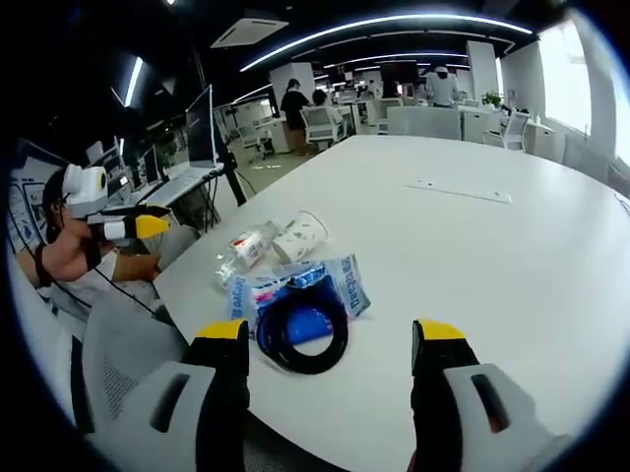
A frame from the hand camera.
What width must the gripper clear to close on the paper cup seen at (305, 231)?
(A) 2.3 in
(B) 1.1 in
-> A
